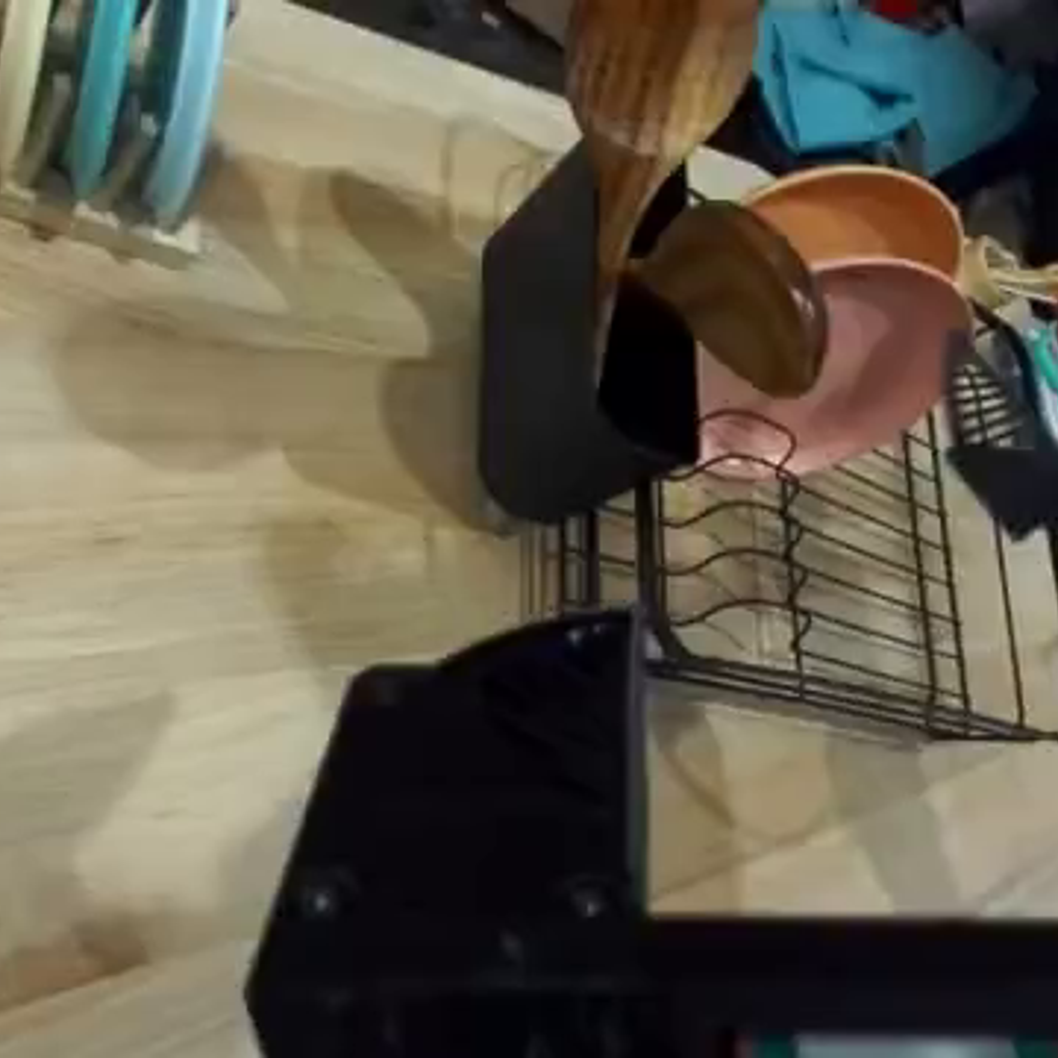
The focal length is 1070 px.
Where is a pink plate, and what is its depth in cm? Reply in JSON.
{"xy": [897, 307], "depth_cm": 56.2}
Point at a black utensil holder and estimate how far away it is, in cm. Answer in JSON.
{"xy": [577, 436], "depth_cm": 40.8}
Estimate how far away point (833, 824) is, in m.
0.627
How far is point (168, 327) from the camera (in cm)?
41.9
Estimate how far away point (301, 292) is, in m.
0.466
